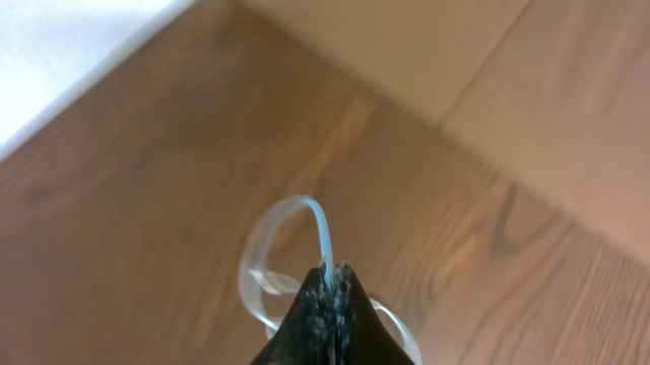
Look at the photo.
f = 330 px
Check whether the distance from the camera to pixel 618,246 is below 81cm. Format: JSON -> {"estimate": true}
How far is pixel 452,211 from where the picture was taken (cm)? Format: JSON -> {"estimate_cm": 40.3}
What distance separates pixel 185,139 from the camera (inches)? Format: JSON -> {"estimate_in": 16.7}
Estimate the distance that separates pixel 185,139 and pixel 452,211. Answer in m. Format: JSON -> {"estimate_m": 0.349}
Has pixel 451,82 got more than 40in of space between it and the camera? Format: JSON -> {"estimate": false}
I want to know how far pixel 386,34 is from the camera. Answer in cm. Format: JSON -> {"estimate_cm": 46.0}
